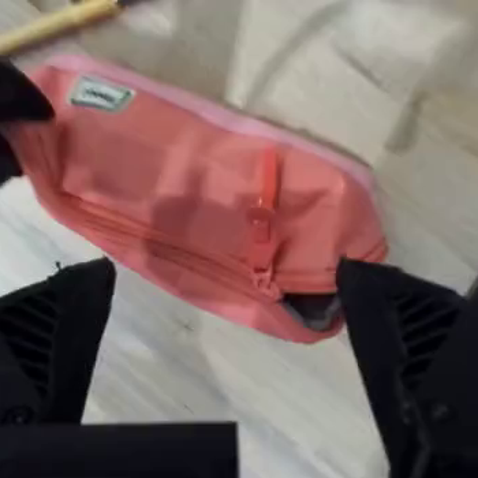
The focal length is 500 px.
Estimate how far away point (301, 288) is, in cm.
22.5
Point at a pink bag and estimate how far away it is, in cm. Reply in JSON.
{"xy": [220, 204], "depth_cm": 23.7}
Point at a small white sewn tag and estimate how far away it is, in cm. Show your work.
Position in the image: (96, 93)
Edges: (74, 88), (130, 100)
Apparent size = sqrt((130 - 74)^2 + (100 - 88)^2) = 57 px
Real size: about 3.2 cm
Distance = focal length * real size / apparent size = 500 * 3.2 / 57 = 28.1 cm
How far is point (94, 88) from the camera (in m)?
0.264
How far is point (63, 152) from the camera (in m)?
0.254
